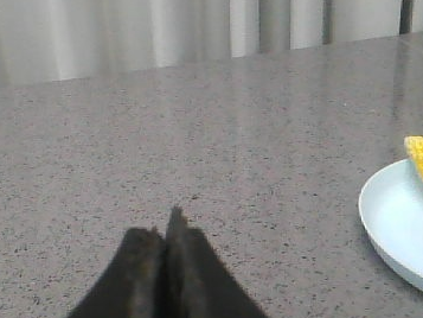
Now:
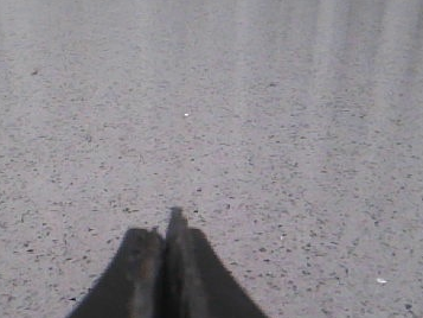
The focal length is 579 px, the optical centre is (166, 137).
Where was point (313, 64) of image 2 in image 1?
[230, 161]
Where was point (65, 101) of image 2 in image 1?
[11, 249]
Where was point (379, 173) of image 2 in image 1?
[293, 293]
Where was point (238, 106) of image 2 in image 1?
hidden
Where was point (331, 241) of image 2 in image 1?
out of view
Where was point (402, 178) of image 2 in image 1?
[311, 296]
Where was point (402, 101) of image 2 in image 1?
[308, 198]
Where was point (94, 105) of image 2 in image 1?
[38, 248]
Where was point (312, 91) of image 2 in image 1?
[231, 198]
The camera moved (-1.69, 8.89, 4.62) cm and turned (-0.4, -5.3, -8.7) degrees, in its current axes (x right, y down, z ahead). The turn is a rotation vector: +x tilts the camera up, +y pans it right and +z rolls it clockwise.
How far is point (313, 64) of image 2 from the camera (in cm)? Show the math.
Match in image 1: (230, 161)
Lens distortion: small
With the camera's turn undone = (230, 161) rotated by (0.4, 5.3, 8.7) degrees = (281, 171)
Disparity in y = 171 - 64 = 107 px
Pixels from centre = 171 - 137 = 34 px
Depth = (focal length * move down - pixels from centre * move ahead) / disparity = (579 * 8.89 - 34 * 4.62) / 107 = (5147.31 - 157.08) / 107 = 4990.23 / 107 = 46.6 cm
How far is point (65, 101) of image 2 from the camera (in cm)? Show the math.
Match in image 1: (11, 249)
Lens distortion: small
With the camera's turn undone = (11, 249) rotated by (0.4, 5.3, 8.7) degrees = (53, 222)
Disparity in y = 222 - 101 = 121 px
Pixels from centre = 222 - 137 = 85 px
Depth = (focal length * move down - pixels from centre * move ahead) / disparity = (579 * 8.89 - 85 * 4.62) / 121 = (5147.31 - 392.7) / 121 = 4754.61 / 121 = 39.3 cm
